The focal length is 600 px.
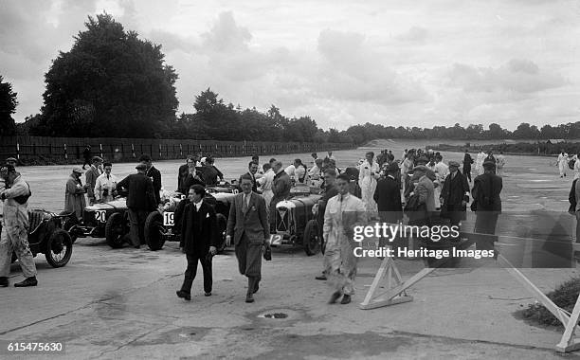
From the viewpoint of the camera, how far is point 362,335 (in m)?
6.80

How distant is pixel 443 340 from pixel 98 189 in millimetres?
10706

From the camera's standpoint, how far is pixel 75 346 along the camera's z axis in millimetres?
6441

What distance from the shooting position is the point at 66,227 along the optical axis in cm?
1339

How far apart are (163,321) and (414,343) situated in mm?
3061

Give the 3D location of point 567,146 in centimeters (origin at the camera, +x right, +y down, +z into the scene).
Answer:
(3526, -428, 7669)

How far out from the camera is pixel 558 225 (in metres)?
12.1

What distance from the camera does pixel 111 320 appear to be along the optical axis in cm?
745

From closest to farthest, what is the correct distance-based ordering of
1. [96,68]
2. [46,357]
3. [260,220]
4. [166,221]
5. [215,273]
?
[46,357] → [260,220] → [215,273] → [166,221] → [96,68]

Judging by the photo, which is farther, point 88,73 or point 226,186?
point 88,73

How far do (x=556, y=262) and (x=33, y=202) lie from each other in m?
17.9

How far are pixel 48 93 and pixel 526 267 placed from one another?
224 feet

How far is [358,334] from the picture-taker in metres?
6.83

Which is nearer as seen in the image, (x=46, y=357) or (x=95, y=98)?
(x=46, y=357)

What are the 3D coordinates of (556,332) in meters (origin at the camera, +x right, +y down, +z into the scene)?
(3.03, 1.73, 6.85)

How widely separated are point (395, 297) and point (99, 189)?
9.20 metres

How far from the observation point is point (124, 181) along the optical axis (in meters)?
13.2

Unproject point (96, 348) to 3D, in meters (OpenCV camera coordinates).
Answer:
(-2.05, 1.78, 6.38)

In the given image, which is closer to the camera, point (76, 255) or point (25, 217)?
point (25, 217)

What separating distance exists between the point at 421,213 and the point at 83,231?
7482mm

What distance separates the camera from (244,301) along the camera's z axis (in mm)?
8523

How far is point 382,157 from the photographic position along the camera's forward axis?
3058 cm

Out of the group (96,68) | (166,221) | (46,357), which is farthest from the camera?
(96,68)
